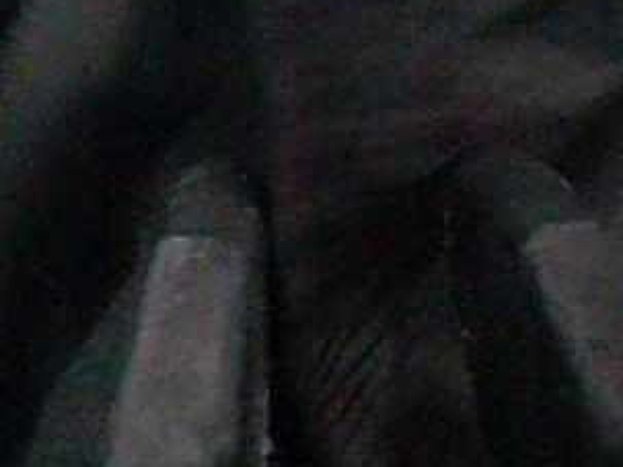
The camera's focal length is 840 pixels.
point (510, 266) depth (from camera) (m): 0.070
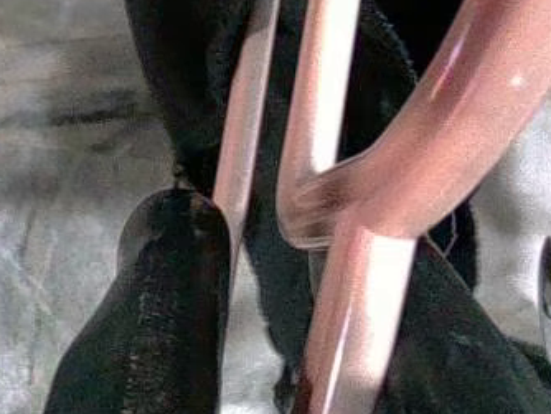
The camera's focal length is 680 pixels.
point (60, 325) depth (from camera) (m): 0.834
